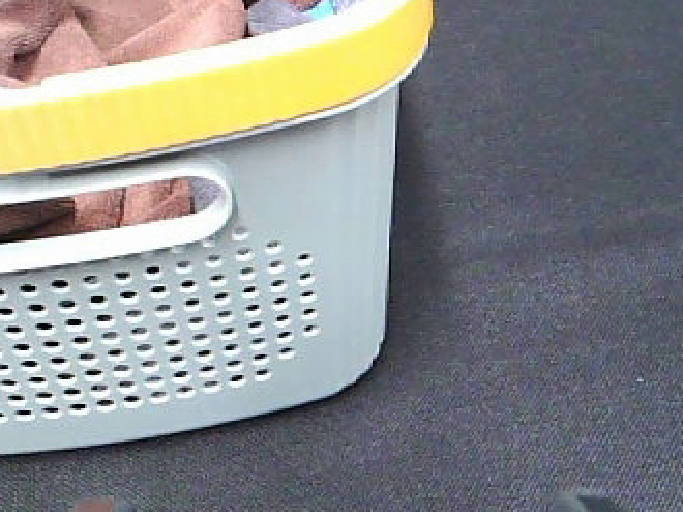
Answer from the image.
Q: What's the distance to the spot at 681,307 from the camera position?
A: Close to 459 mm.
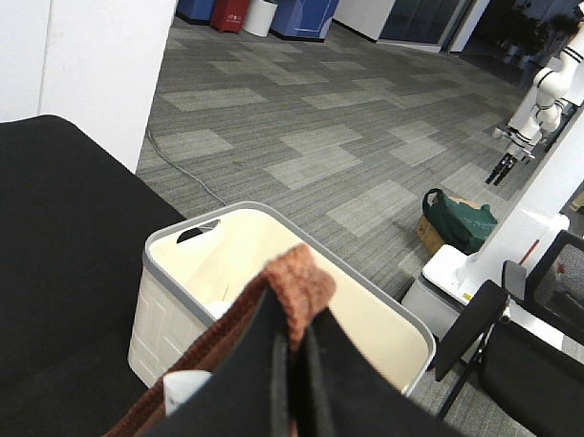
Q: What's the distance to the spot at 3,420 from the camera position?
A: Close to 568 mm.
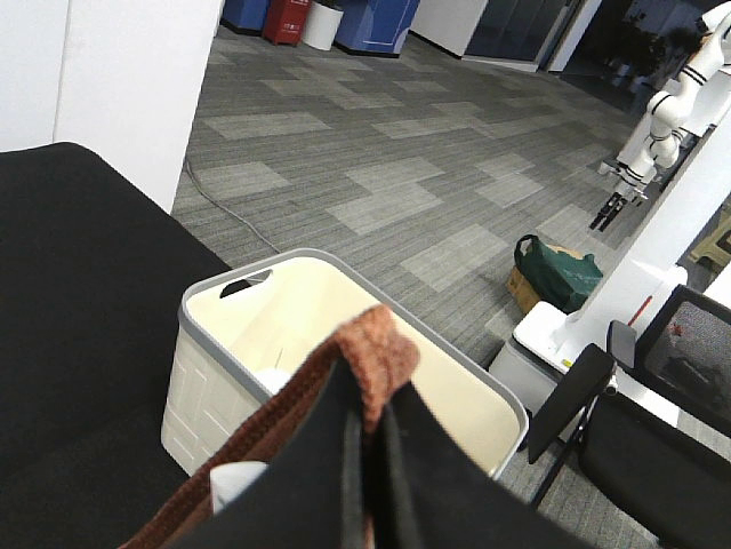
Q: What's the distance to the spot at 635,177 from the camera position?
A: Close to 1964 mm.
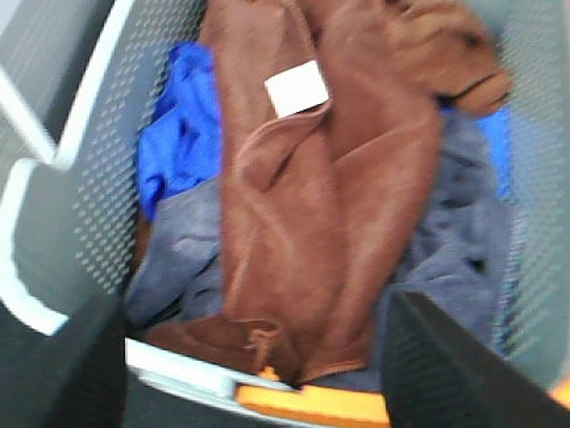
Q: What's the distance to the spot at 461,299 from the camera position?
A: Close to 372 mm.
